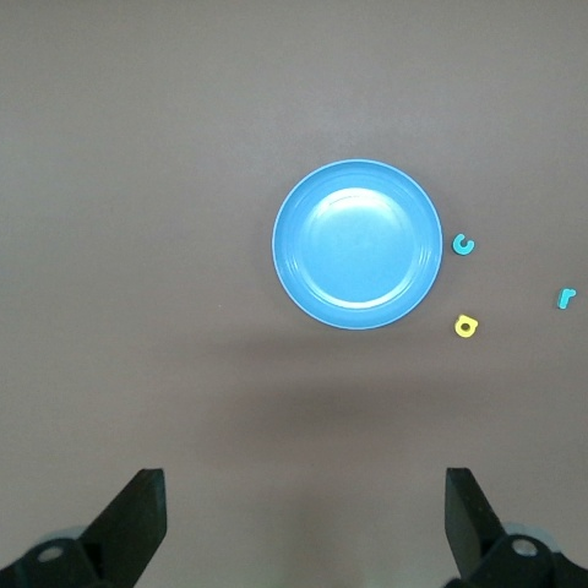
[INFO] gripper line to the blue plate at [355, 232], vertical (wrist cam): 10.7 centimeters up
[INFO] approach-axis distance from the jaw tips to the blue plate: 41.8 centimeters
